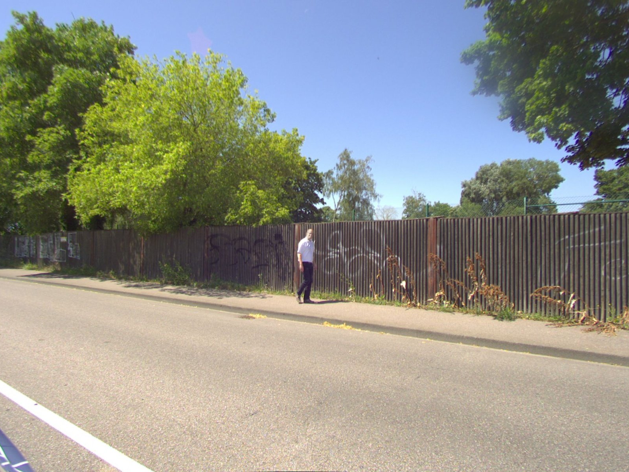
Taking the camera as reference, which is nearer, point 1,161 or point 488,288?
point 488,288

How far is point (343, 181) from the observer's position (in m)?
74.5

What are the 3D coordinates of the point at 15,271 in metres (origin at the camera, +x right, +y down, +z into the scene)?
(-16.84, 1.92, 21.43)

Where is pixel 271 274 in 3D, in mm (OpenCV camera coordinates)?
(-1339, 1150, 12071)

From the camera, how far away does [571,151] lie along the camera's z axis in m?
15.4

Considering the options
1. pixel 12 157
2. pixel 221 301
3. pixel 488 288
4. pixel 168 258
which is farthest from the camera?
pixel 12 157

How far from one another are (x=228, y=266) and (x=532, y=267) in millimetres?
8811

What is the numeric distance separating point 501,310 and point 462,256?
145 centimetres

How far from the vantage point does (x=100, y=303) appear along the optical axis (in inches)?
423

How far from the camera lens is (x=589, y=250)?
773 cm

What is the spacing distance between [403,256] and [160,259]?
9882 mm

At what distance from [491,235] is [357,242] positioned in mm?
3210

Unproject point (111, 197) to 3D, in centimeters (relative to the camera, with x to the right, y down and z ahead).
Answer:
(-700, -129, 1322)

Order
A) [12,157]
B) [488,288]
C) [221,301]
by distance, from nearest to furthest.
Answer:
[488,288], [221,301], [12,157]

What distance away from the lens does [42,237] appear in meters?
21.5

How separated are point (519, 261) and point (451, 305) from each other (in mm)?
1652

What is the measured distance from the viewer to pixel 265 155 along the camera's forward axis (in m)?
13.2

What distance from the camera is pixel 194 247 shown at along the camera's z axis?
1406 centimetres

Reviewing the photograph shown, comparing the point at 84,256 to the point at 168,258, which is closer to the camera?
the point at 168,258

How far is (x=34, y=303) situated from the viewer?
411 inches

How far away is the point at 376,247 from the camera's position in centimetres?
1013

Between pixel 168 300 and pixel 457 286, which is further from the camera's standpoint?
pixel 168 300

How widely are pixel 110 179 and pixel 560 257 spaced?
11760mm
